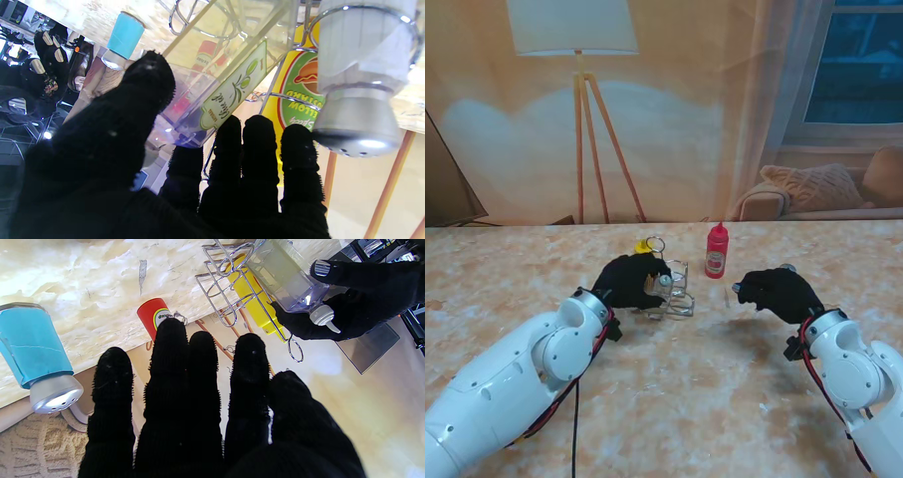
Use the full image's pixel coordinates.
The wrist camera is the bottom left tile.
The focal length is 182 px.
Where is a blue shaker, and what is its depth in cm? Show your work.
Location: (37, 351)
Edge pixels: (10, 303), (60, 411)
Apparent span = sqrt((60 - 10)^2 + (411 - 303)^2) = 119 px
Physical span ≈ 9.9 cm
Depth = focal length * physical span / apparent span = 182 * 9.9 / 119 = 15.1 cm
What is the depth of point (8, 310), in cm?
14.4
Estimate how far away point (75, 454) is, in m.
0.324
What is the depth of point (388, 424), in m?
0.606
